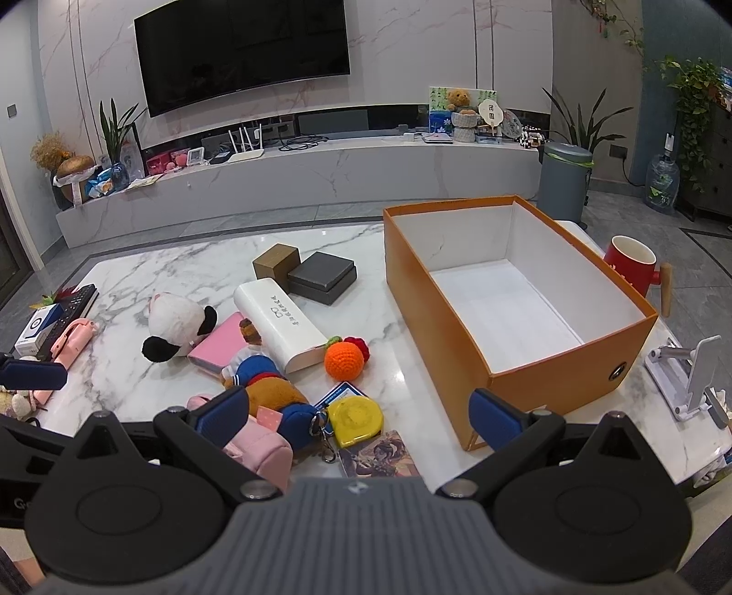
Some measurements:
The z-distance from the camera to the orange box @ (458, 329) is 27.0 cm.
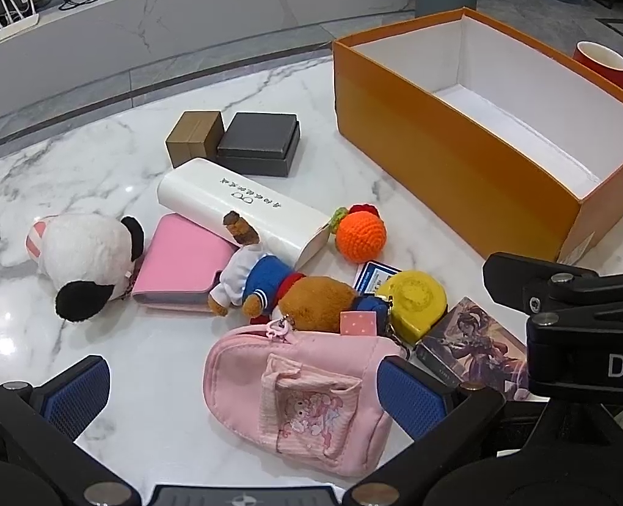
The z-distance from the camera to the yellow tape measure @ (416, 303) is 33.9 cm.
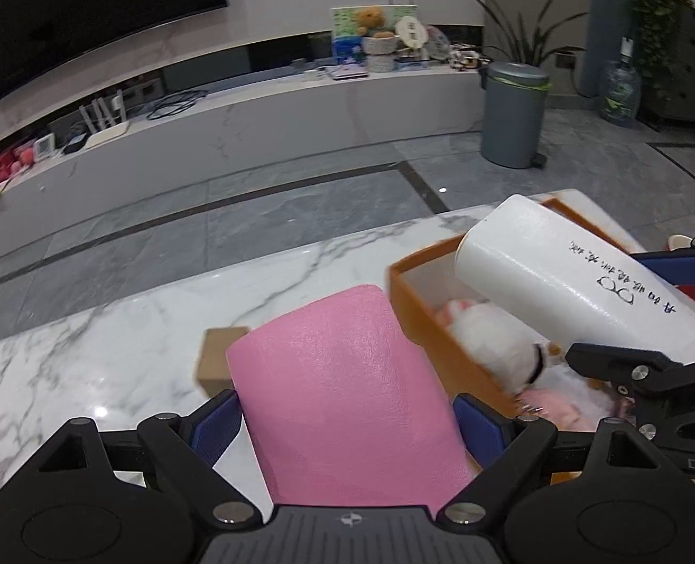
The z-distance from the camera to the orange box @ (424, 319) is 24.5 cm.
